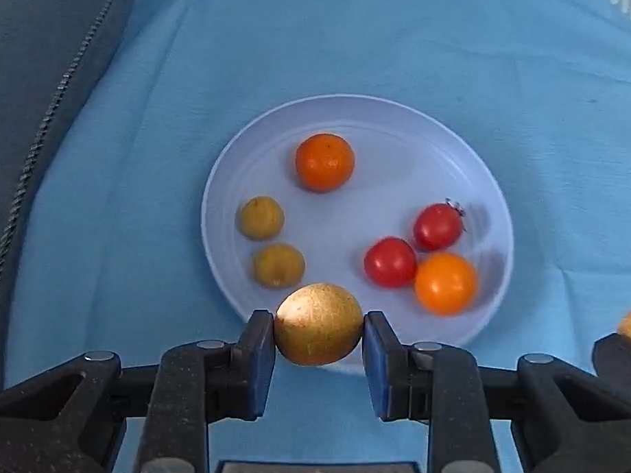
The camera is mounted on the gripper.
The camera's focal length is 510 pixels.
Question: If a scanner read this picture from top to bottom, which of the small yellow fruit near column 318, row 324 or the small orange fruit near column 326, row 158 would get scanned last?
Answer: The small yellow fruit.

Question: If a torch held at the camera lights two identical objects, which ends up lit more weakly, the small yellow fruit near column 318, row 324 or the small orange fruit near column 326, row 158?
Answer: The small orange fruit.

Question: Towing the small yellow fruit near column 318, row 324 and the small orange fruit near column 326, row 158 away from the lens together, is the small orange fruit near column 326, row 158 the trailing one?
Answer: No.

